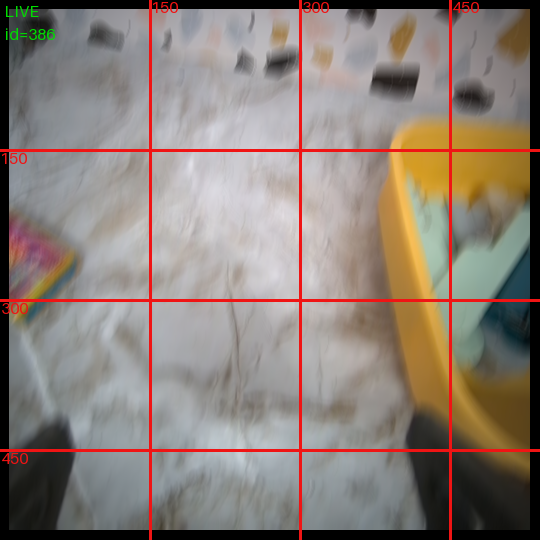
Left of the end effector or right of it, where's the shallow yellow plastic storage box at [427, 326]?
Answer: right
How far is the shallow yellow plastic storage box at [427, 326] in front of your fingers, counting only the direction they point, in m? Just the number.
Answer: 0.09
